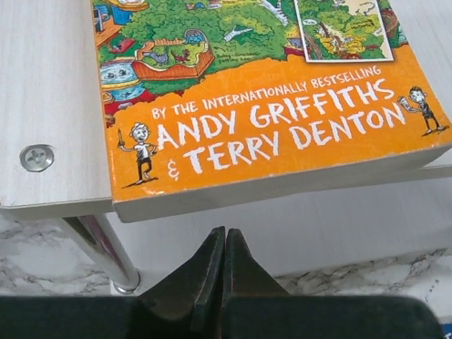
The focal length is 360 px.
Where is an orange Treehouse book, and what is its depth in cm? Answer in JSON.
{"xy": [255, 84], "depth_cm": 13.8}
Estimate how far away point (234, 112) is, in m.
0.13
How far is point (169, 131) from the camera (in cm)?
12.6
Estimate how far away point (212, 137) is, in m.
0.13
